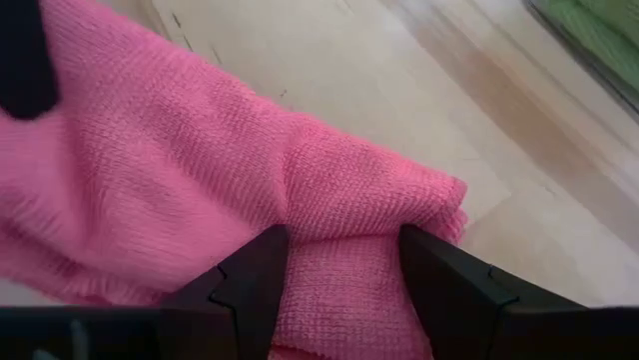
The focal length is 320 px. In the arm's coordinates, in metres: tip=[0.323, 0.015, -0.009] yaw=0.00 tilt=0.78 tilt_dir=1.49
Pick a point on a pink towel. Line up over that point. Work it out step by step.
Pink towel: pixel (348, 190)
Spot straight below the gripper: (347, 236)
Gap right in the image ~ -0.002 m
Gap up in the image ~ 0.011 m
Image right, in the arm's axes = (cos(yaw), sin(yaw)) = (cos(0.00), sin(0.00)) = (1.000, 0.000)
Image up, in the arm's axes = (-sin(yaw), cos(yaw)) = (0.000, 1.000)
Move = gap right * image right + gap up * image up = -0.002 * (1.000, 0.000) + 0.011 * (0.000, 1.000) = (-0.002, 0.011) m
New position = tip + move = (0.323, 0.015) + (-0.002, 0.011) = (0.321, 0.026) m
Distance to move = sqrt((-0.002)**2 + 0.011**2) = 0.011 m
Lined up before moving (within 0.02 m)? 0.011 < 0.02, so yes
